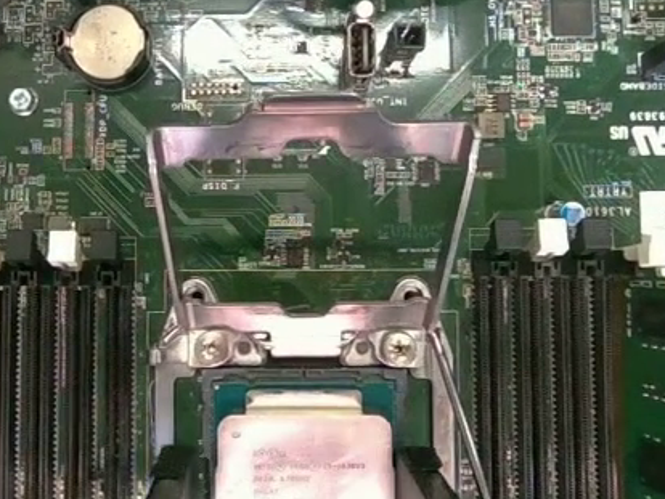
Q1. Estimate the distance from the camera to the surface at <105, 259>. Use metres.
A1. 0.144 m or so.

Q2. Find the depth of the surface at <580, 125>. Use metres.
A2. It's 0.174 m away.

Q3. Depth estimate for the surface at <556, 15>, please. Use metres.
A3. Approximately 0.174 m.

Q4. Find the distance between the surface at <485, 167> and the camera. Use metres.
A4. It's 0.171 m away.

